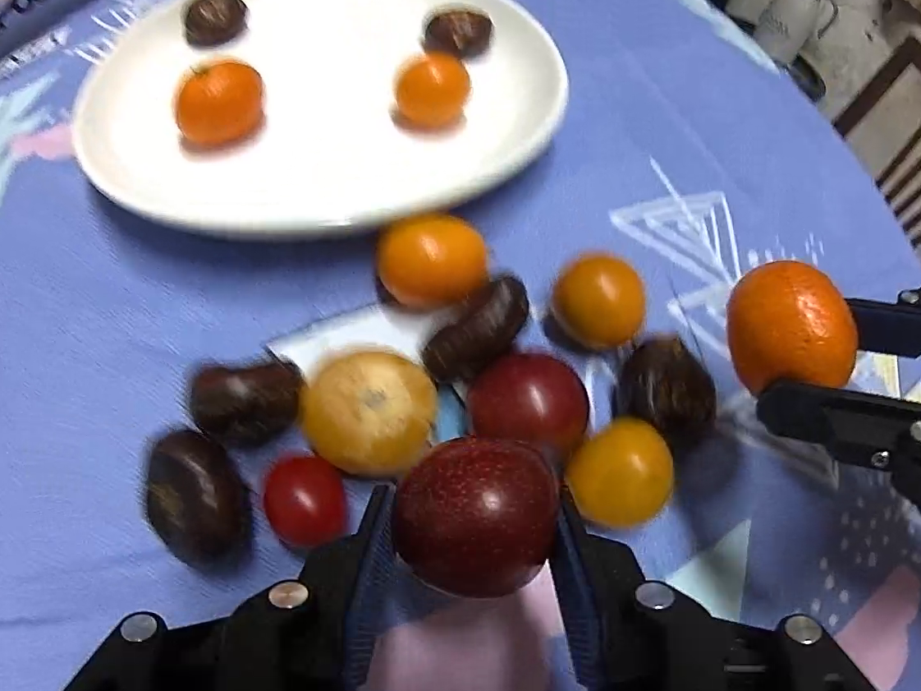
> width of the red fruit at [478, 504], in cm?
3.4 centimeters
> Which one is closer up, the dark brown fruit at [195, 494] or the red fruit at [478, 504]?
the red fruit
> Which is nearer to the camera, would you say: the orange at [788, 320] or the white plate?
the orange
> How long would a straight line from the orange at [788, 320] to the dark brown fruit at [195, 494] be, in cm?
17.0 centimeters
